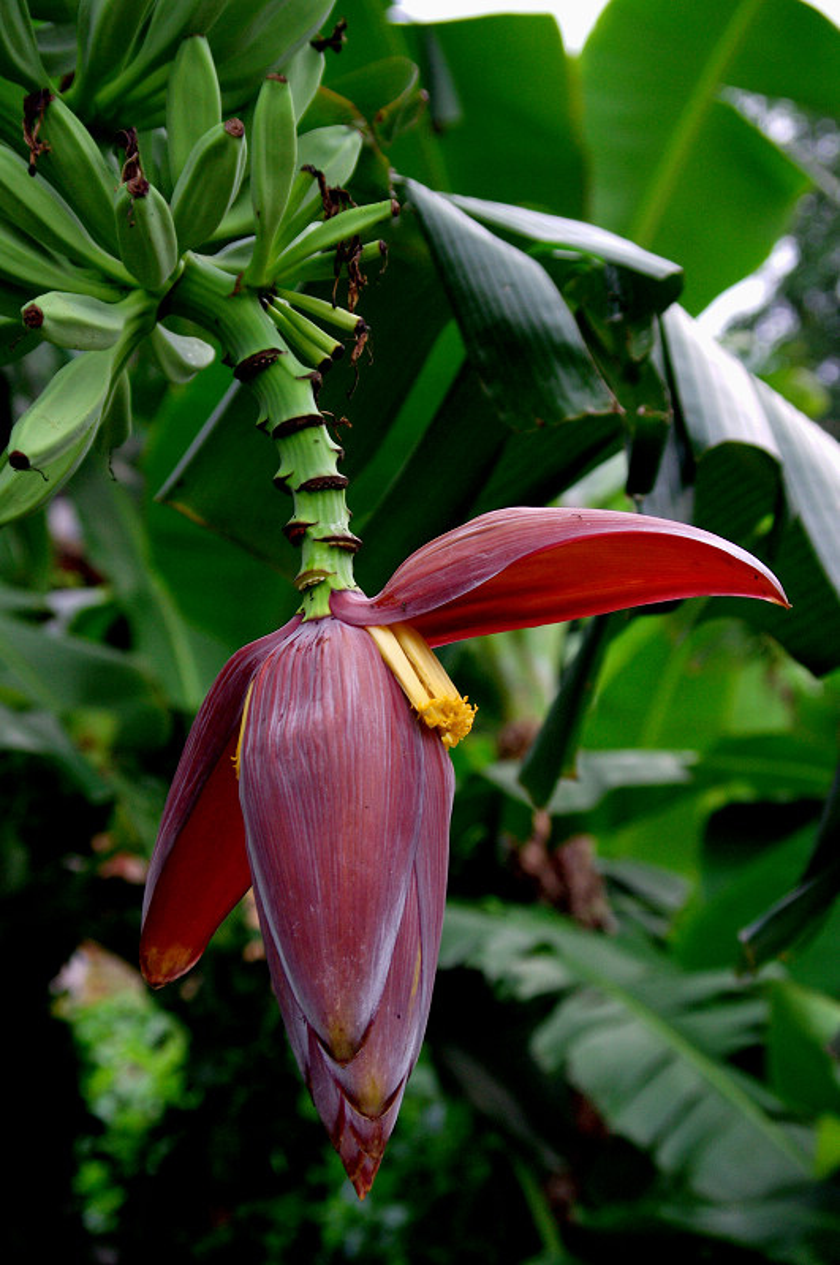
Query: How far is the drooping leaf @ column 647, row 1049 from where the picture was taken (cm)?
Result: About 184 cm from the camera.
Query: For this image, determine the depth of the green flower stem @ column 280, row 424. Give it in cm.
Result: 61 cm from the camera.
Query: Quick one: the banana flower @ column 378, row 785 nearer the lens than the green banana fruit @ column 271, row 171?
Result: yes
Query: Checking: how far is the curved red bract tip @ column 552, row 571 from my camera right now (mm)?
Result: Depth: 580 mm.
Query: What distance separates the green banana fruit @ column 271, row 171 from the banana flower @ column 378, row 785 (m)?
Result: Estimated: 0.30 m.
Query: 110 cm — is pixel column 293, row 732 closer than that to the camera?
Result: yes
